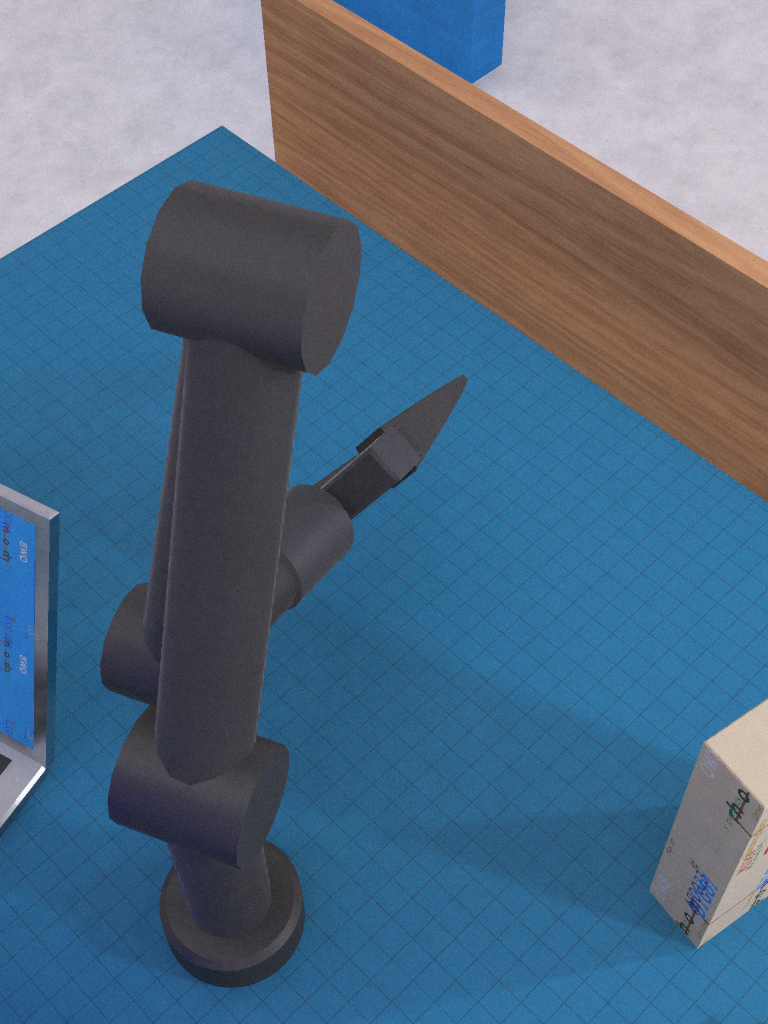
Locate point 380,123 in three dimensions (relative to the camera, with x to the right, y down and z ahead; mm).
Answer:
(-3, -313, 1142)

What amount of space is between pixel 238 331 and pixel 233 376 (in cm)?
2.1

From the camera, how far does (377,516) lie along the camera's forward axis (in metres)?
0.95

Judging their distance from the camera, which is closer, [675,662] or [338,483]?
[338,483]

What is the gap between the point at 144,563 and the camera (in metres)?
0.93

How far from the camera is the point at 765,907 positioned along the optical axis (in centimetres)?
79.0

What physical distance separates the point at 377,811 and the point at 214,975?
136 millimetres

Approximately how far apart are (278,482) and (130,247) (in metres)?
0.61

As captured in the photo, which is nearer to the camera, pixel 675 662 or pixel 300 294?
pixel 300 294

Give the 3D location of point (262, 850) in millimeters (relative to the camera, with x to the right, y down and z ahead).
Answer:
(-61, 171, 714)

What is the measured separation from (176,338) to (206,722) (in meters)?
0.51

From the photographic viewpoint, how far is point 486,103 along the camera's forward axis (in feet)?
3.44

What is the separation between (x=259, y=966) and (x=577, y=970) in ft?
0.57

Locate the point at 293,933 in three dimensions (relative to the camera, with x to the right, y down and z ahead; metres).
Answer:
(-0.048, 0.225, 0.756)

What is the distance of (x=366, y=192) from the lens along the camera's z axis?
1217 mm

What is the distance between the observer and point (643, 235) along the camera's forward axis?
989mm

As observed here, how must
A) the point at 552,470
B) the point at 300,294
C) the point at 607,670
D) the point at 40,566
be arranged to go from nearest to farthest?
1. the point at 300,294
2. the point at 40,566
3. the point at 607,670
4. the point at 552,470

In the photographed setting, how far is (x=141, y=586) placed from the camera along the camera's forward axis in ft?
2.37

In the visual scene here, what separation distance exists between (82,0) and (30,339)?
72.52 inches

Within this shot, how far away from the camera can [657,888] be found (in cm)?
78.4

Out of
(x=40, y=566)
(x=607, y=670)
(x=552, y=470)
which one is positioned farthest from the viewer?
(x=552, y=470)

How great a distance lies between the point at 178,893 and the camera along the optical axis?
76.2cm
